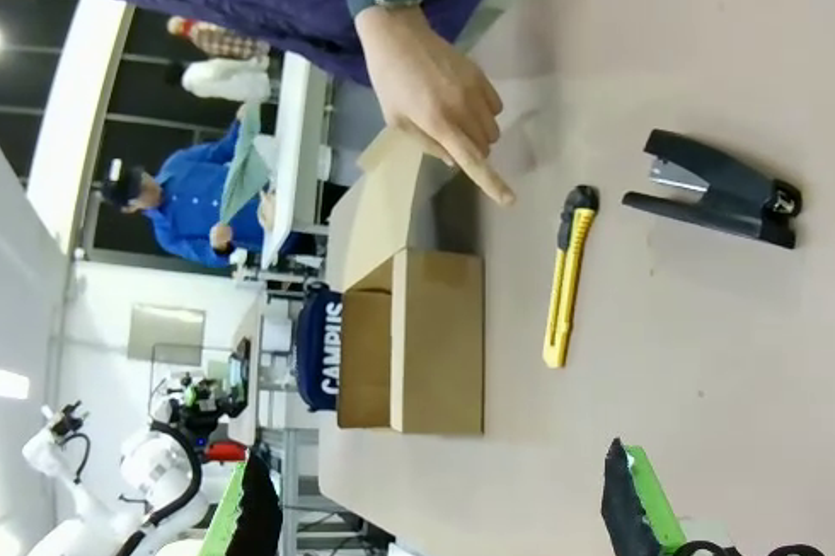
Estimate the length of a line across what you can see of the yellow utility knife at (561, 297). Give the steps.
Actual span ≈ 14.7 cm
Endpoints: (547, 364), (585, 184)
Span in the image = √((585 - 547)² + (364 - 184)²) = 184 px
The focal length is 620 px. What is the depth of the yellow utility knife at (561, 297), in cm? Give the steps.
Distance from the camera = focal length × actual span / span in the image = 620 × 14.7 / 184 = 49.5 cm
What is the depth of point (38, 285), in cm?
465.6
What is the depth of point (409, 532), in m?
0.751
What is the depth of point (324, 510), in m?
2.430
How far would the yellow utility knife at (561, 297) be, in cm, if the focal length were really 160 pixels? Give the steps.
Distance from the camera = focal length × actual span / span in the image = 160 × 14.7 / 184 = 12.8 cm
